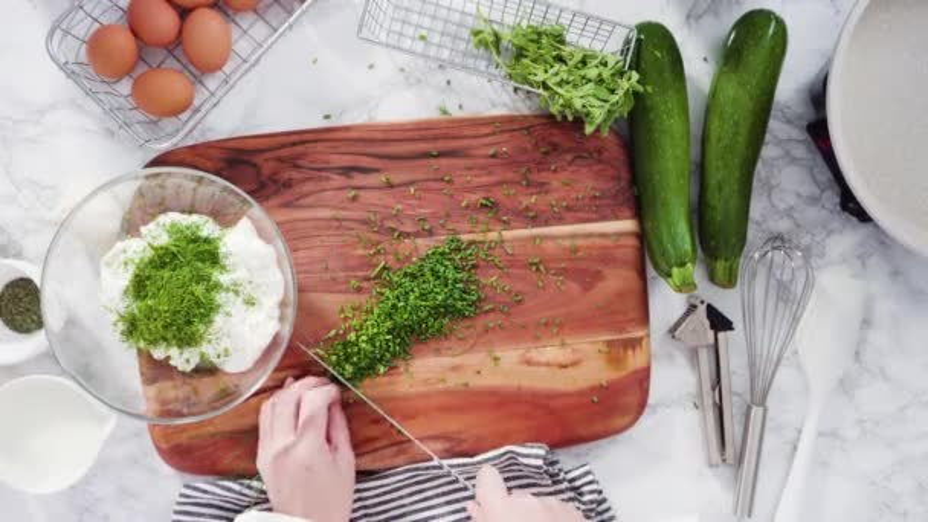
Length of the green zucchini at (736, 138) (longest side)? Measure in centimeters. Leave out the unit.
Answer:
24.5
will need to grip the glass mixing bowl at (93, 324), how wide is it
Measure in centimeters. Leave out the unit.
Answer:
21.6
Teleop here, how wide is the brown egg at (206, 40) so I can set the jaws? Measure in centimeters. Leave out the unit.
Answer:
4.3
Please work out how wide the green zucchini at (736, 138) is. Measure in centimeters. Leave out the unit.
Answer:
4.9
Tell me the distance between the brown egg at (206, 40) and the silver kitchen utensil at (388, 417). Measure in centimeters. Leave out the unit.
Answer:
36.6
